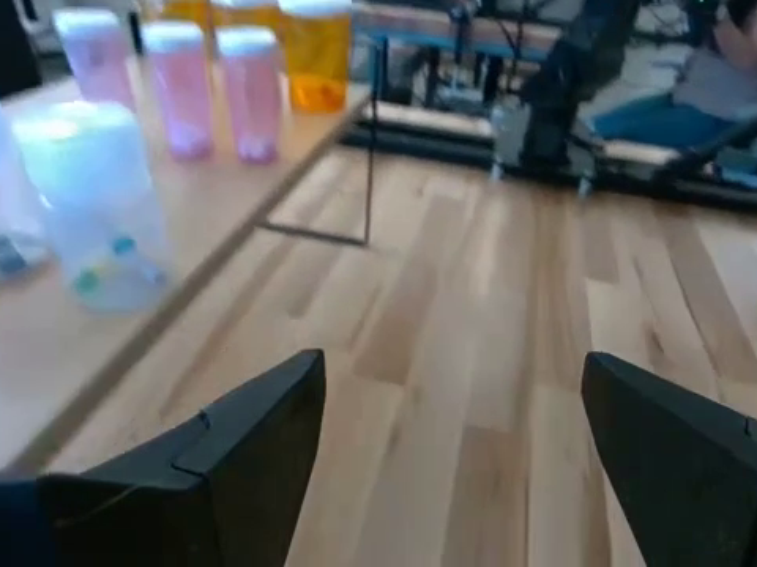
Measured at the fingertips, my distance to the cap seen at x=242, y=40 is 20.7 centimeters.
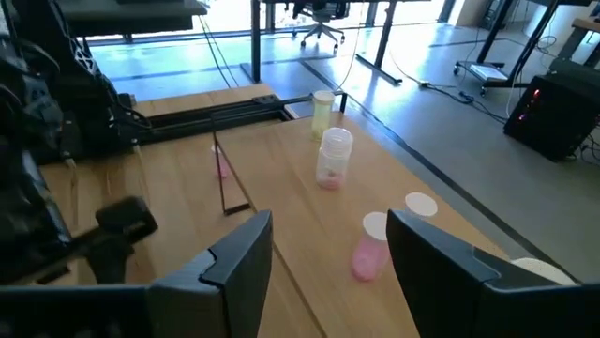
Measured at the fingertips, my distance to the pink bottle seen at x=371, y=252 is 13.6 centimeters.
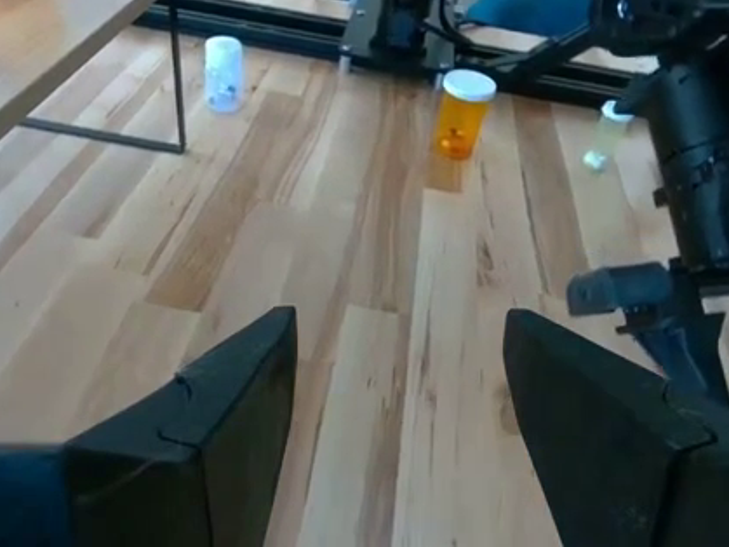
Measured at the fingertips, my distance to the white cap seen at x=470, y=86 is 41.9 centimeters.
